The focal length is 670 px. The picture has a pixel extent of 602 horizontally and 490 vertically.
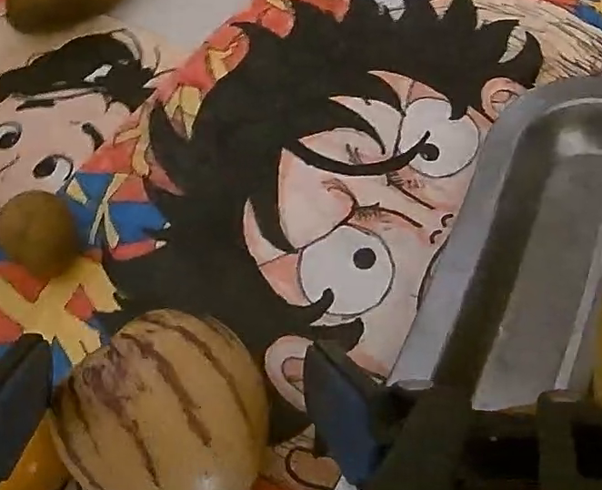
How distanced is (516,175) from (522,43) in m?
0.067

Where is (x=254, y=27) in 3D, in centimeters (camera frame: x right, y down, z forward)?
(-1.7, -8.6, 26.0)

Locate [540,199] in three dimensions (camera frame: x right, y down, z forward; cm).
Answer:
(7.4, -1.3, 20.1)

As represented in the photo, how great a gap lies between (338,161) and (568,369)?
0.325 feet

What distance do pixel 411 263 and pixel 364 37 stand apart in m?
0.097

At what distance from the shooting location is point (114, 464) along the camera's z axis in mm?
141

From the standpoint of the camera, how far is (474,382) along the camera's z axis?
177 mm

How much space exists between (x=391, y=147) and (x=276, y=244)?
0.166ft

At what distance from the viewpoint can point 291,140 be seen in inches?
9.02

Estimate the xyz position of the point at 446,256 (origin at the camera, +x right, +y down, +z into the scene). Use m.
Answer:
(0.041, 0.004, 0.191)

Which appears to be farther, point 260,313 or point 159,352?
point 260,313

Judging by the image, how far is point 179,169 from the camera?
230mm

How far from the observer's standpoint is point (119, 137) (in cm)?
24.1

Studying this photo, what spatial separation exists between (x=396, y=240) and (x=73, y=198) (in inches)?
4.45

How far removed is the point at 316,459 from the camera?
0.573ft

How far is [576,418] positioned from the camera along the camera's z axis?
0.087 meters

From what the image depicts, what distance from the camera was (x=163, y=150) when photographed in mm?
235

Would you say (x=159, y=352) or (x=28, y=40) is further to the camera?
(x=28, y=40)

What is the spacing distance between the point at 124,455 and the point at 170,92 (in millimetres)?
150

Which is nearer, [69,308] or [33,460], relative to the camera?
[33,460]

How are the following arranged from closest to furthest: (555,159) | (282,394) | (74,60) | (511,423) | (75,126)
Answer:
(511,423)
(282,394)
(555,159)
(75,126)
(74,60)

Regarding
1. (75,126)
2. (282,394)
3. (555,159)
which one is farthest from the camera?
(75,126)

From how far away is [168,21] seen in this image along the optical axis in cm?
27.4
